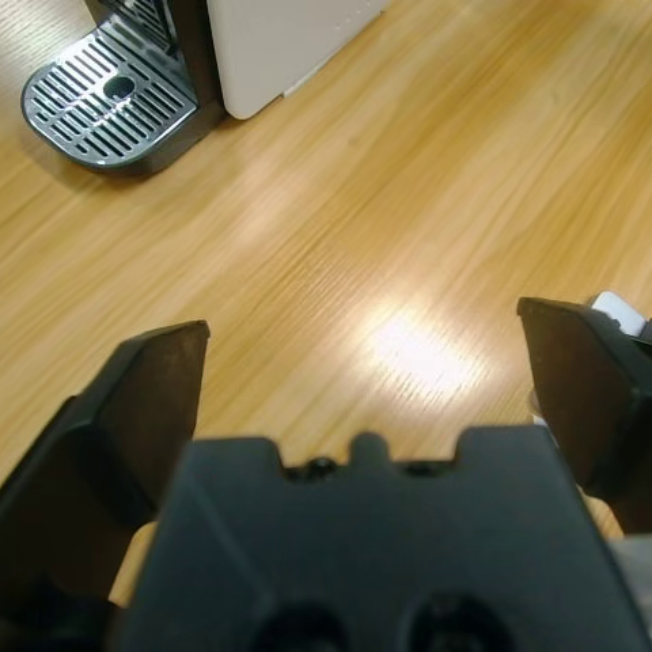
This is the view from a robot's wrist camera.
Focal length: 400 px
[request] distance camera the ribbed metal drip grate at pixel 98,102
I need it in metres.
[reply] Close to 0.234 m.
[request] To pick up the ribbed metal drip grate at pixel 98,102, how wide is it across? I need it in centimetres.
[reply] I'd put it at 7.8 cm.
